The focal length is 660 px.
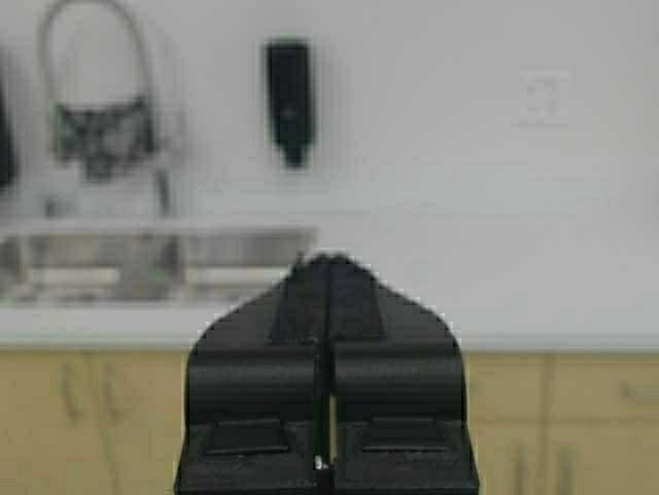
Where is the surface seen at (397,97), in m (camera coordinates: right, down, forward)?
(0.092, -0.295, 1.418)

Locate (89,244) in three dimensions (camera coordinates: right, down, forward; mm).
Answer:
(-593, 22, 1476)

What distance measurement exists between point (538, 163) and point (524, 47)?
0.251 m

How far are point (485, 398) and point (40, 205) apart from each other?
3.702 feet

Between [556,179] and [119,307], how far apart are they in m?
0.941

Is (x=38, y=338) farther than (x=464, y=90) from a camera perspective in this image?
No

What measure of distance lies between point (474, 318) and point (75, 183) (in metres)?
1.012

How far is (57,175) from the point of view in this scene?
1535 mm

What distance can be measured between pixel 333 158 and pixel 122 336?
0.633 metres

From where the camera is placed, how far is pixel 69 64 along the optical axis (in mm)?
1444

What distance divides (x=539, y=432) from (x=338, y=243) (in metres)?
0.507

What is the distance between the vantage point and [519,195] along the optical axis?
1.474 metres

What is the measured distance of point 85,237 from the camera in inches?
57.90

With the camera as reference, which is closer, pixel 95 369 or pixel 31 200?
pixel 95 369

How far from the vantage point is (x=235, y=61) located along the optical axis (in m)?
1.413

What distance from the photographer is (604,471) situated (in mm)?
1086

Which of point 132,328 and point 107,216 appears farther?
point 107,216

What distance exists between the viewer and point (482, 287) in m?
1.114

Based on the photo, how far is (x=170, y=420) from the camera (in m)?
1.125

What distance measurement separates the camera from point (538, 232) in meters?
1.315

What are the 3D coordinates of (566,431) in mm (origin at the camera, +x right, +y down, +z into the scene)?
(341, 316, 1060)
